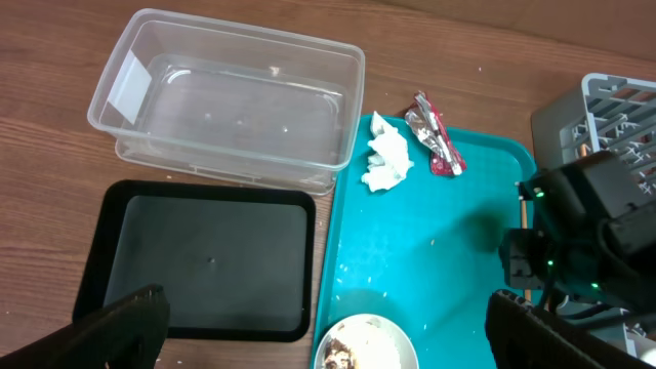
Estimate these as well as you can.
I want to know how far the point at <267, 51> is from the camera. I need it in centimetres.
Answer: 48.0 cm.
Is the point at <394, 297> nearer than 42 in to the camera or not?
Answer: Yes.
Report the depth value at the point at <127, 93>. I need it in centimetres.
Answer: 44.1 cm.
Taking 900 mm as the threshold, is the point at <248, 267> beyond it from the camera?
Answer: No.
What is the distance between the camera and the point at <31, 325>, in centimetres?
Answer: 39.8 cm.
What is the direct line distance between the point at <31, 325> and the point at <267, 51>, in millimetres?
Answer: 459 mm.
